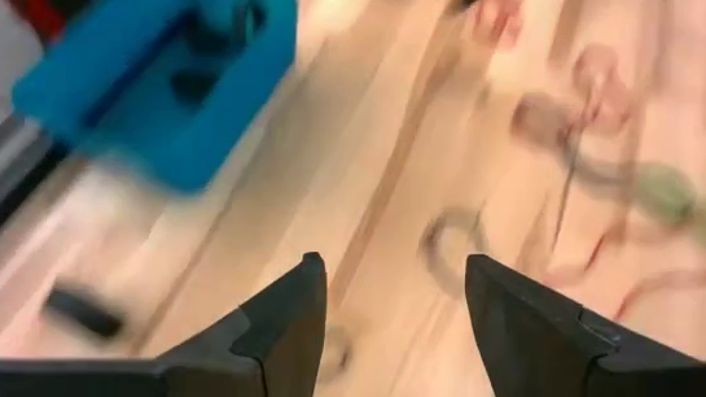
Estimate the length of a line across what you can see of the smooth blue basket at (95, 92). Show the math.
Actual span ≈ 13.7 cm
Edge pixels: (93, 7), (254, 116)
Span in pixels = √((254 − 93)² + (116 − 7)²) = 194 px
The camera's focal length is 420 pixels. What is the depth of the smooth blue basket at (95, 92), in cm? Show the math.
Distance = focal length × actual span ÷ span in pixels = 420 × 13.7 ÷ 194 = 29.7 cm
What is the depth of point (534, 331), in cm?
7.2
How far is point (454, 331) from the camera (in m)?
0.262
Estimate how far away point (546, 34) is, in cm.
38.4
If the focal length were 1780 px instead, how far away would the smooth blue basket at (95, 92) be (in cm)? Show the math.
Distance = focal length × actual span ÷ span in pixels = 1780 × 13.7 ÷ 194 = 125.7 cm
